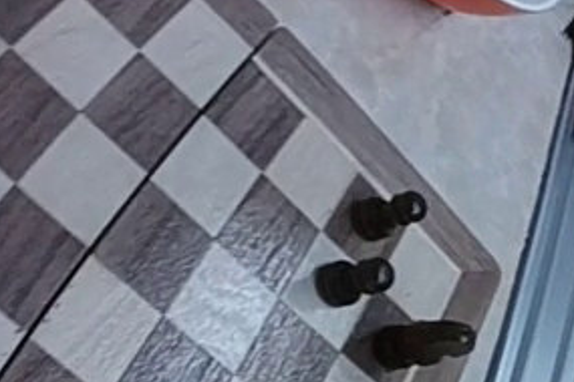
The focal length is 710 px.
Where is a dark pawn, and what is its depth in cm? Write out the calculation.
Location: (375, 216)
Endpoints: (353, 222), (425, 210)
Apparent size = sqrt((425 - 353)^2 + (222 - 210)^2) = 73 px
Real size ≈ 2.7 cm
Distance from the camera = focal length * real size / apparent size = 710 * 2.7 / 73 = 26.3 cm
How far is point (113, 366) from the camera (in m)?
0.191
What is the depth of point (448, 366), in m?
0.279
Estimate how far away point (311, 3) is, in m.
0.298
